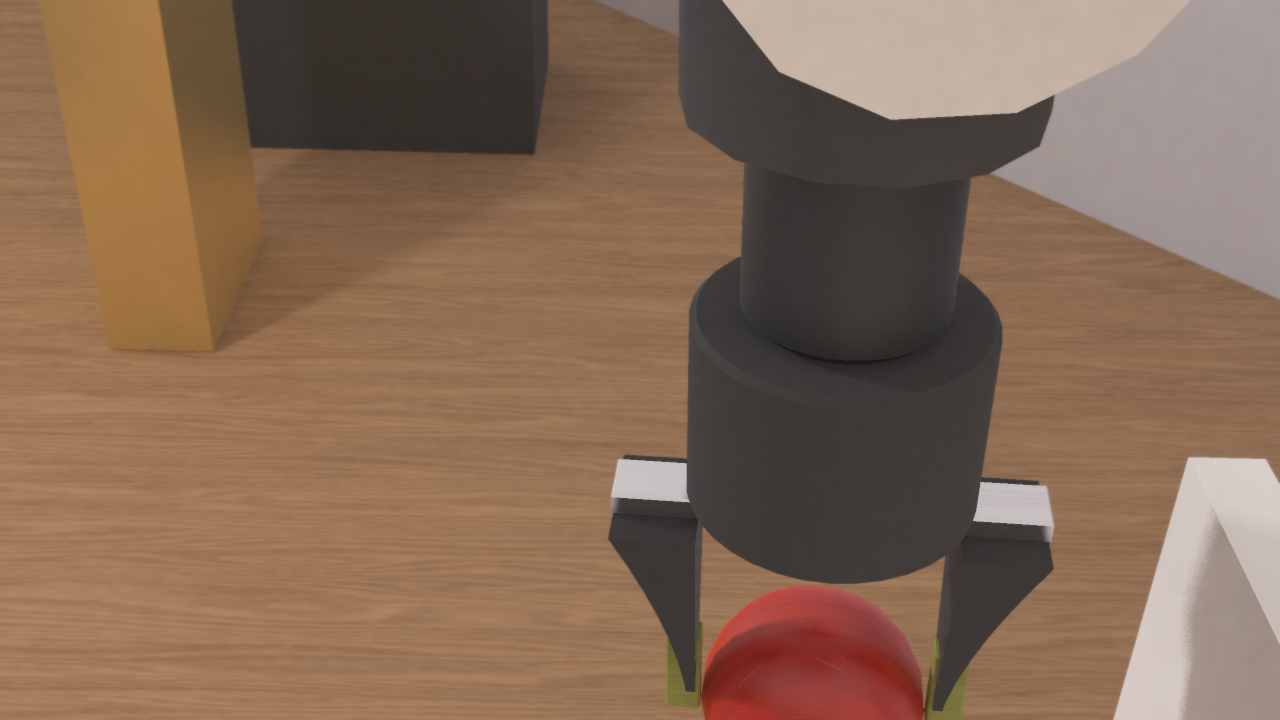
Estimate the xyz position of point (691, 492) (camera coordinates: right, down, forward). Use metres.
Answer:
(0.012, 0.032, 0.359)

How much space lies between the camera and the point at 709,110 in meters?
0.29

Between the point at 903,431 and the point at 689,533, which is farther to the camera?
the point at 689,533

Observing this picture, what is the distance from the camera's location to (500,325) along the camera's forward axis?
2.64 m

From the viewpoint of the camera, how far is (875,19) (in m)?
0.24

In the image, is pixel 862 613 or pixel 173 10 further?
pixel 173 10

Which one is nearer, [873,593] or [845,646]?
[845,646]

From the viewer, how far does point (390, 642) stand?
6.518 ft

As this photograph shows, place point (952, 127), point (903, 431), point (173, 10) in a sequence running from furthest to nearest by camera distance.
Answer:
point (173, 10), point (903, 431), point (952, 127)

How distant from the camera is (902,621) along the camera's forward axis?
2.04 m

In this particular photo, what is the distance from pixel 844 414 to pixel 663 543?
0.230 ft

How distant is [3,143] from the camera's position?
318.3cm

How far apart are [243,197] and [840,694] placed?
2.48 m

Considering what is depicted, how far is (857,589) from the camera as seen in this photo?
209.5 centimetres

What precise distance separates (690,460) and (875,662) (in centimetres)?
8.3

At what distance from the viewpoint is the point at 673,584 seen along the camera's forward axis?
37.5 centimetres

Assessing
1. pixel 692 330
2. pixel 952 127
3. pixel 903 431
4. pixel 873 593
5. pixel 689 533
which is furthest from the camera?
pixel 873 593

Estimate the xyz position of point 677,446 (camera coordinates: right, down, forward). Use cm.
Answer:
(5.9, 13.5, 235.9)

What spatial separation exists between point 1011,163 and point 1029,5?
2993 mm

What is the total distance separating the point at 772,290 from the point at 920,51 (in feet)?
0.27

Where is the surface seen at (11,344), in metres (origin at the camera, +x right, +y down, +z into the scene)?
(-1.063, -0.026, 2.550)

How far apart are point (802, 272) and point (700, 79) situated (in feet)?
0.15

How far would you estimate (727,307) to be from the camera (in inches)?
13.49
